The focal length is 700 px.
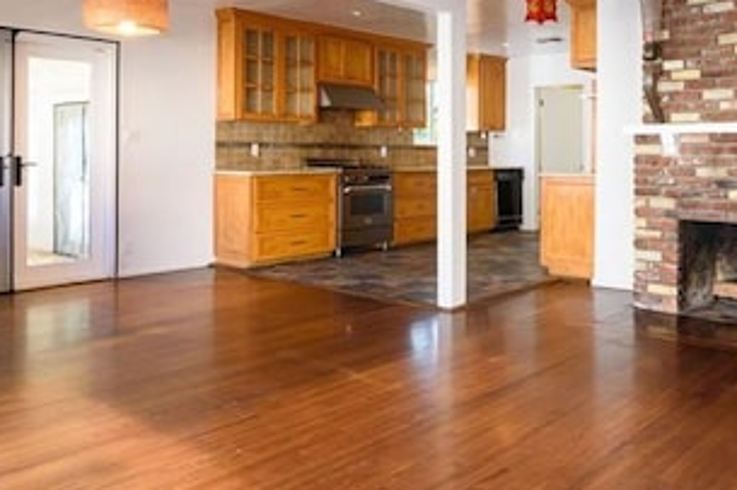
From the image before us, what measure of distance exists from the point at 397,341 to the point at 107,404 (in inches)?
61.4

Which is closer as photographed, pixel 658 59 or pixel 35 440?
pixel 35 440

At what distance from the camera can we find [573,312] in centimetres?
486

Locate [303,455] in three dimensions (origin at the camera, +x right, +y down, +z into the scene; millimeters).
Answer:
(-219, 781, 2891)

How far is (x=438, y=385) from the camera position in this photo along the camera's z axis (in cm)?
355

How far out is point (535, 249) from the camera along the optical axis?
7620mm

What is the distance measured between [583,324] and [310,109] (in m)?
4.08

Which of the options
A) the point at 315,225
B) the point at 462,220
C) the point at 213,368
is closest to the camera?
the point at 213,368

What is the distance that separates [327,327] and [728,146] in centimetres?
290

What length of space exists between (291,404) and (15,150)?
3802 mm

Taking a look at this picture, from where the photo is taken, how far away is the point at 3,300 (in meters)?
5.88

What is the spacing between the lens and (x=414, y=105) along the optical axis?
8566 millimetres

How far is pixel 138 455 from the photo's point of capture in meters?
3.00

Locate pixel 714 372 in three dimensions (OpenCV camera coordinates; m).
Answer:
(1.80, 0.67, 3.51)

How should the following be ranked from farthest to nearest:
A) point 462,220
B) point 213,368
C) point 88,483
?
1. point 462,220
2. point 213,368
3. point 88,483

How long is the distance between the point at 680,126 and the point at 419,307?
88.3 inches

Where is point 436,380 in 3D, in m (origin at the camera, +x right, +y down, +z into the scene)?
(0.36, 0.66, 3.62)

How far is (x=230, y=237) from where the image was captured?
23.6 ft

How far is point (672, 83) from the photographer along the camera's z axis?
181 inches

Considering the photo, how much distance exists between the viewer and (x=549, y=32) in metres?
7.66

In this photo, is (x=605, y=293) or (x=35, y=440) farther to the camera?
(x=605, y=293)

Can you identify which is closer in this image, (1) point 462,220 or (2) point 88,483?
(2) point 88,483

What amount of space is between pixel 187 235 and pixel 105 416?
3915 mm
